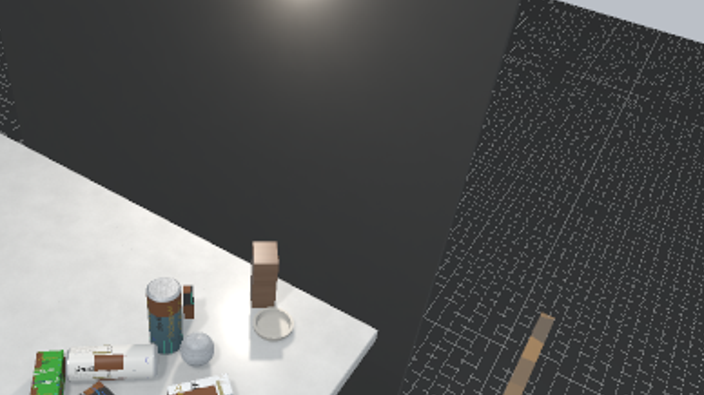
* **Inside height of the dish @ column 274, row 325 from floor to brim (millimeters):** 12
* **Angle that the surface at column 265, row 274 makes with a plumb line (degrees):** 0
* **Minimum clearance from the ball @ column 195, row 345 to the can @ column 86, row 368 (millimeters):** 34
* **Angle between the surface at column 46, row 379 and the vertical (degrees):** 90
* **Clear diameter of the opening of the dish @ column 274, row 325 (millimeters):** 61
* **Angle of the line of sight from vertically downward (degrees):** 53
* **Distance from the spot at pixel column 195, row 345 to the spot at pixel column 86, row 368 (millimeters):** 164
